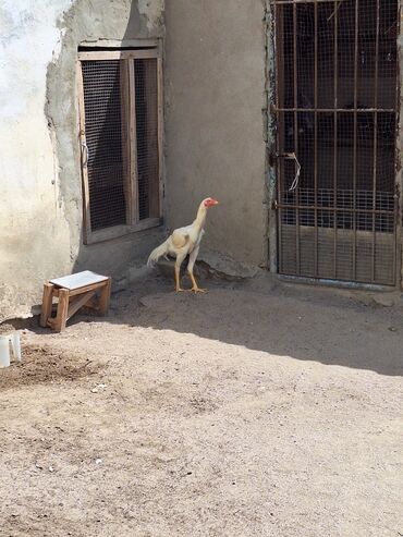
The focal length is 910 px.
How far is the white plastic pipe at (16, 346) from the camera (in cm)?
723.6
